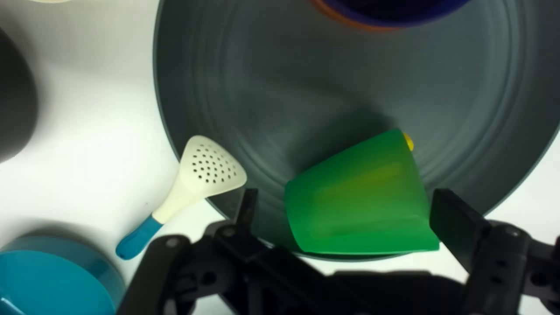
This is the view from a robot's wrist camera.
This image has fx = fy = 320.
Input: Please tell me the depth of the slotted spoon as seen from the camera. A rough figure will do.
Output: About 0.19 metres
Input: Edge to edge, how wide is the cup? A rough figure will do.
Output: About 0.08 metres
